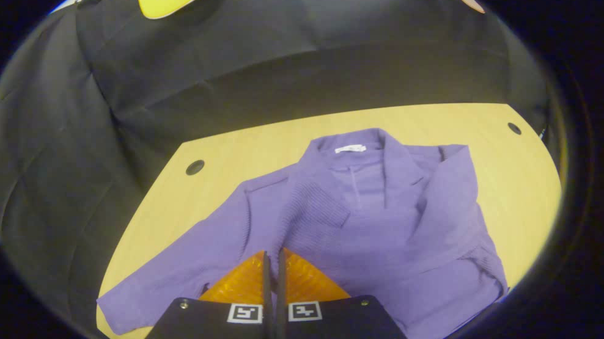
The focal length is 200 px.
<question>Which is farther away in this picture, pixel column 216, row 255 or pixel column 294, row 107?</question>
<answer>pixel column 294, row 107</answer>
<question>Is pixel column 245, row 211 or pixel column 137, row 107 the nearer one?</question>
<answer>pixel column 245, row 211</answer>
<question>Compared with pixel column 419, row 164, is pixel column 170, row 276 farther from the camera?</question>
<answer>no</answer>
